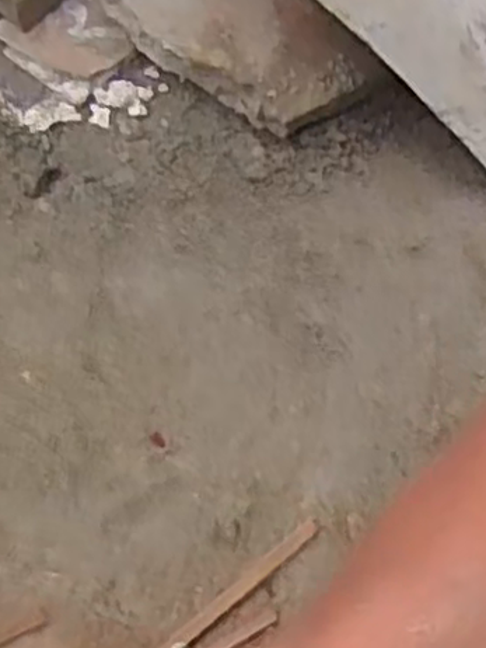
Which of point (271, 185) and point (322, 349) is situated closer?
point (322, 349)

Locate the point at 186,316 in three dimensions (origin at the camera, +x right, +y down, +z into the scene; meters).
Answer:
(-0.032, -0.004, 0.532)

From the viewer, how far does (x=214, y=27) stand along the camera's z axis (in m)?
0.563

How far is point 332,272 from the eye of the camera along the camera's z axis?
54.3cm

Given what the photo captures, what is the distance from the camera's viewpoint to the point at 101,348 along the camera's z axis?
20.53 inches

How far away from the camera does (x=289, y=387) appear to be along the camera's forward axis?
51.1 cm

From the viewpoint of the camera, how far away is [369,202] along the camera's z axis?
0.569 metres

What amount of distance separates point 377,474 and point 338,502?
27 millimetres

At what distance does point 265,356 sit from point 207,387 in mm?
37

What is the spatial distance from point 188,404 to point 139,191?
0.469ft

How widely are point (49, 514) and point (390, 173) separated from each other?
0.941ft

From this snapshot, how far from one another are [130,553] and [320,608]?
0.251 m

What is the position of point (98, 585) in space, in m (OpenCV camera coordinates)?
(-0.073, 0.133, 0.466)

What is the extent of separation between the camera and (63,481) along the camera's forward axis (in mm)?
488

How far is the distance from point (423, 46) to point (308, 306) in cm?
15.5

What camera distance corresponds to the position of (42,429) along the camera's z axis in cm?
50.2

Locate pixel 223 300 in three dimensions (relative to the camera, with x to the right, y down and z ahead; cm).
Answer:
(-1.1, -1.3, 53.8)

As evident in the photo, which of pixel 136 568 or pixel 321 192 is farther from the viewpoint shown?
pixel 321 192

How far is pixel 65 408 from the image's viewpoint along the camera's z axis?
0.506 meters

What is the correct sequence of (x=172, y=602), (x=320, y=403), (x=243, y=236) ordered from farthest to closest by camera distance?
(x=243, y=236) → (x=320, y=403) → (x=172, y=602)

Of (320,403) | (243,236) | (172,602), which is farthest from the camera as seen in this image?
(243,236)

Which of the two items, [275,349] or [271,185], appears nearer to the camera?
[275,349]

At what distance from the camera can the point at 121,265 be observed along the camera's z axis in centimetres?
54.4
